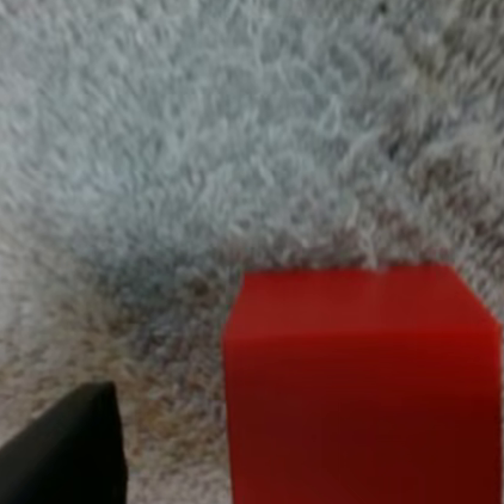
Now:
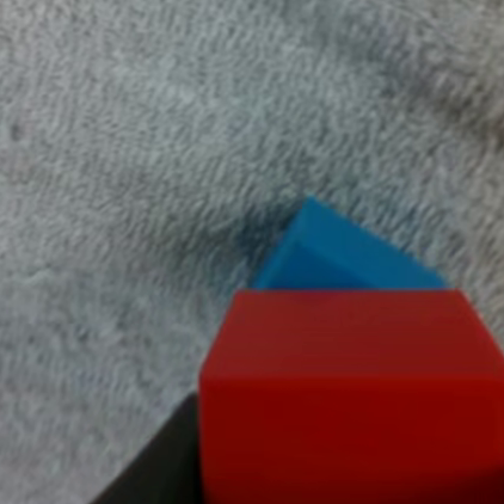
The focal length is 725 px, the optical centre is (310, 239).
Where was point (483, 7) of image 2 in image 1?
out of view
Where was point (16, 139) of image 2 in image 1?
out of view
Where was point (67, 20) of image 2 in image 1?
out of view
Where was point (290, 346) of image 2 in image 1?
on the gripper
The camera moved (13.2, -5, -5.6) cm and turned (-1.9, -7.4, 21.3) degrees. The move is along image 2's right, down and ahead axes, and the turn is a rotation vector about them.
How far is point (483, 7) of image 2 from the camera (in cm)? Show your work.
In image 1: out of view, so can't triangulate
Estimated depth: about 15.7 cm
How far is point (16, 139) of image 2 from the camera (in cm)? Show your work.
In image 1: out of view, so can't triangulate
Estimated depth: about 16.8 cm
